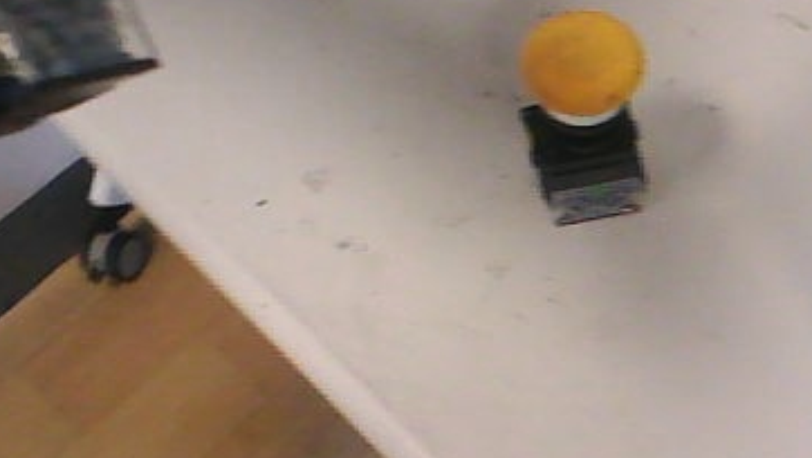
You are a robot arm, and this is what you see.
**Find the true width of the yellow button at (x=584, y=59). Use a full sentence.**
To fit around the yellow button at (x=584, y=59), the fingers should spread 3.7 centimeters.

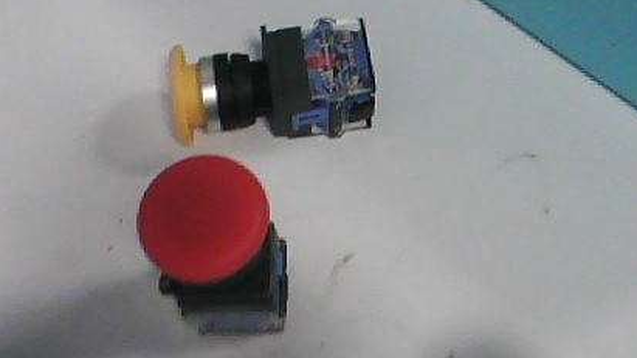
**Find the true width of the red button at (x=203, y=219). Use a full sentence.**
To fit around the red button at (x=203, y=219), the fingers should spread 3.6 centimeters.

